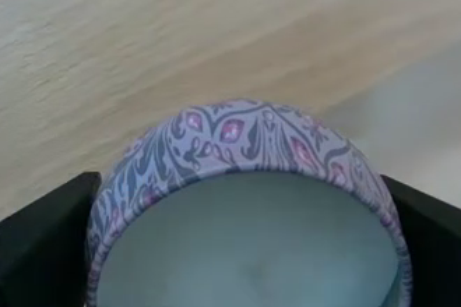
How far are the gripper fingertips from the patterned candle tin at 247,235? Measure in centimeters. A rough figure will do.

It measures 3 cm.

